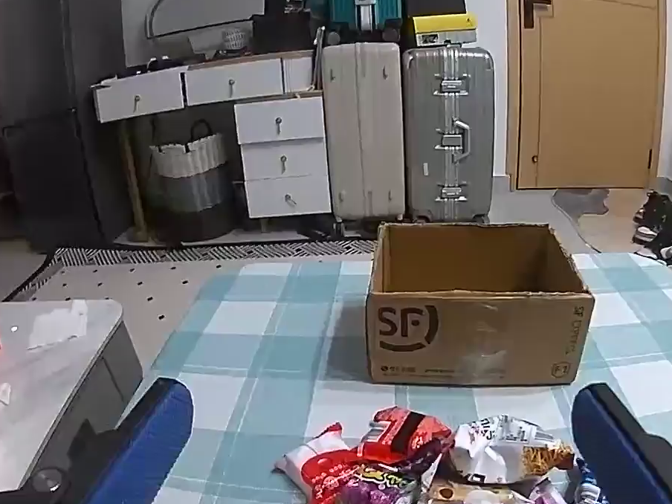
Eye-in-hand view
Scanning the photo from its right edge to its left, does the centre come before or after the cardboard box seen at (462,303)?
after
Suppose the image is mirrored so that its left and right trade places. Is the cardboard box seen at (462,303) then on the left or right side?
left
